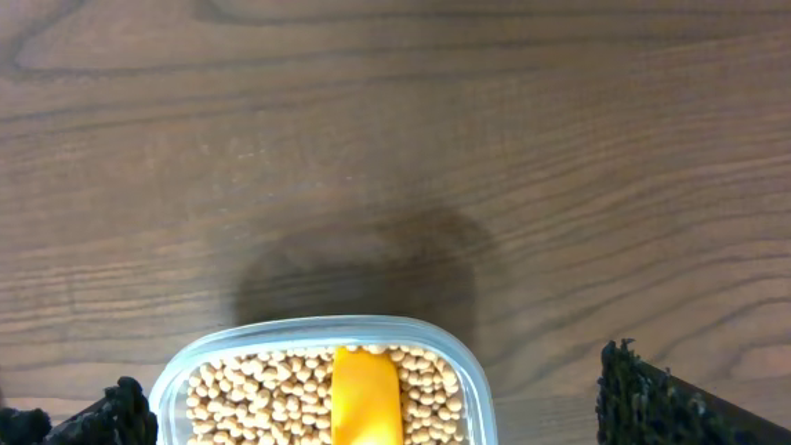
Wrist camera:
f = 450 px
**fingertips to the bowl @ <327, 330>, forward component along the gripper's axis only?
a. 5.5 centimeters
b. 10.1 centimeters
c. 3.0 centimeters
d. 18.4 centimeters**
b.

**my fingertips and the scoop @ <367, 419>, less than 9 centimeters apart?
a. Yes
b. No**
b.

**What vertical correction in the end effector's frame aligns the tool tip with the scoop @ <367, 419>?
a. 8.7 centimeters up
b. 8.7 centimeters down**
b.

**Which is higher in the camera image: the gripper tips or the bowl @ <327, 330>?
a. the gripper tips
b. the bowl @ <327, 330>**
b.

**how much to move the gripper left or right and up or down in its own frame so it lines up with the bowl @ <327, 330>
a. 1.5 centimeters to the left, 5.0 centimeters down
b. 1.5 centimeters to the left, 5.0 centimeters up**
a.

